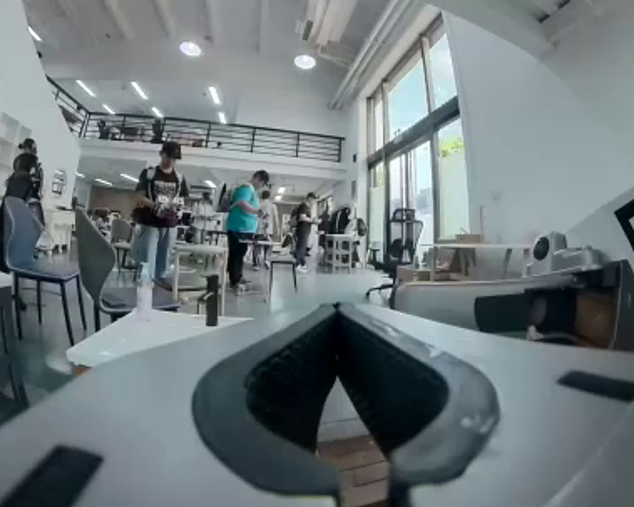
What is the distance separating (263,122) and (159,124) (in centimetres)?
278.6

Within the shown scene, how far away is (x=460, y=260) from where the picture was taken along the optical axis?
2357 millimetres

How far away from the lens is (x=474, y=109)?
2.18 metres

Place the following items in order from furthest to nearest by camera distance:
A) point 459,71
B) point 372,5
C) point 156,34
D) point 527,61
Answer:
point 156,34
point 372,5
point 459,71
point 527,61

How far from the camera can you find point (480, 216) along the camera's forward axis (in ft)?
6.40

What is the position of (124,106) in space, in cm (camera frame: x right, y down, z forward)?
(-545.8, -368.8, 523.7)

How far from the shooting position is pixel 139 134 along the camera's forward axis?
5.21m

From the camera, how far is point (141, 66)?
465.2 centimetres

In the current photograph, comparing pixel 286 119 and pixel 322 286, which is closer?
pixel 322 286

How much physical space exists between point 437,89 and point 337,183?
147.41 inches

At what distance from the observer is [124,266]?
10.654ft

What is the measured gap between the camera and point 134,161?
5.11 meters

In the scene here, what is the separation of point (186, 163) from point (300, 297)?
179.08 inches

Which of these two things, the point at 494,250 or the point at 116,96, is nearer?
the point at 494,250

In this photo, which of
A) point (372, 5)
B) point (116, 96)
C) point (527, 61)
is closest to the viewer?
point (527, 61)

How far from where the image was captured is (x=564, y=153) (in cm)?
135.5

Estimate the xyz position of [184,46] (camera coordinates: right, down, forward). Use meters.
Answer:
(-3.018, -4.289, 3.923)

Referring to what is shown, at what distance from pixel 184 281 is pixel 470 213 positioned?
8.921 ft

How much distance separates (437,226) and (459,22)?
2.83 metres

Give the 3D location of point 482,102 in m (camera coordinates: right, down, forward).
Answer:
(1.795, -1.511, 2.046)

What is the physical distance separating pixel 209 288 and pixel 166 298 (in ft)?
1.81

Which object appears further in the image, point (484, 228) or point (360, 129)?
point (360, 129)

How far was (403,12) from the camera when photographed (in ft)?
9.47
